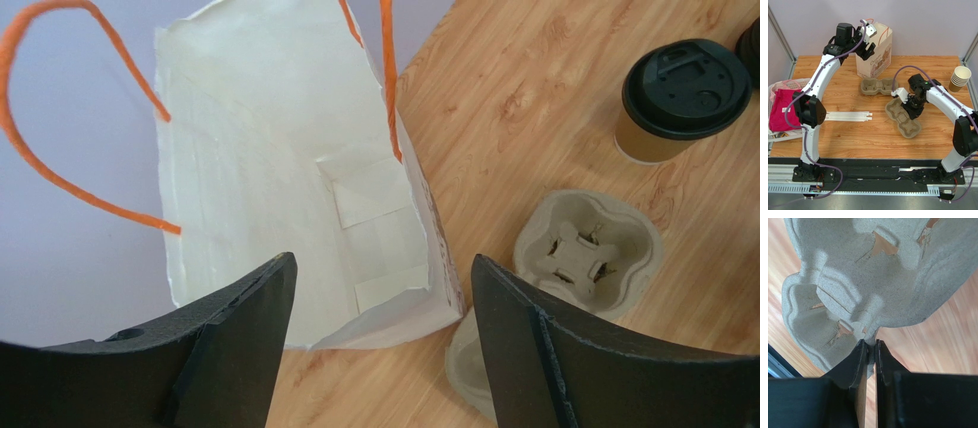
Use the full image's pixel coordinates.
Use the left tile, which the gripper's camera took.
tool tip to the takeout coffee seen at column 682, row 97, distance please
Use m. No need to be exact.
Close to 0.31 m.
